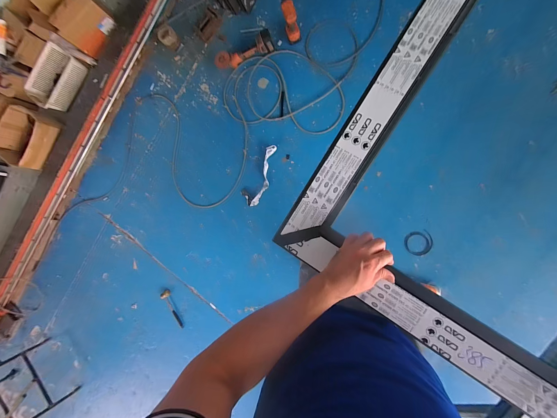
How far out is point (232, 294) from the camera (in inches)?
58.82

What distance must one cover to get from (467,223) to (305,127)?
1034mm

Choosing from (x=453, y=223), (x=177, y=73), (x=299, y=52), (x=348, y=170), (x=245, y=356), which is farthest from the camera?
(x=177, y=73)

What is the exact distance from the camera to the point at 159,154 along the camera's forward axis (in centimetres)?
164.3

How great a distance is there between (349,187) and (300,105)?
1095 mm

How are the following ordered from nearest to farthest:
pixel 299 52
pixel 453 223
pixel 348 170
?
1. pixel 348 170
2. pixel 453 223
3. pixel 299 52

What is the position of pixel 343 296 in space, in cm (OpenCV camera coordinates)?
(11.6, 15.6, 42.4)

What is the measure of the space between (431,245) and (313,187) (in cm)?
109.2

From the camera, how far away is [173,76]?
1.619 metres

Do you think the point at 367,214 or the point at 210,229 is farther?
the point at 210,229

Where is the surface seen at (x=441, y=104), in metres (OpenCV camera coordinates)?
(0.885, -0.567, 1.285)

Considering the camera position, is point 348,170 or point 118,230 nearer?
point 348,170

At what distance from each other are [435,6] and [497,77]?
3.861 ft

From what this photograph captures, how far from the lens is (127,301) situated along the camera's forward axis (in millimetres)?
1693

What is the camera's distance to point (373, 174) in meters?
1.309

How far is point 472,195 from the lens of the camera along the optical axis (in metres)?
1.240

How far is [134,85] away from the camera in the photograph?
167.6 cm

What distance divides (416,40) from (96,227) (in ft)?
6.893

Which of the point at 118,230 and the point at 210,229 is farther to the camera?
the point at 118,230

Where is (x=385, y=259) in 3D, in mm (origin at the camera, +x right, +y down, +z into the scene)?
(189, 90, 419)

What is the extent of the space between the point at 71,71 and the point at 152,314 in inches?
71.02

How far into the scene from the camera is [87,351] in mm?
1757

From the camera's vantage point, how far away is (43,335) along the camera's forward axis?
1838mm
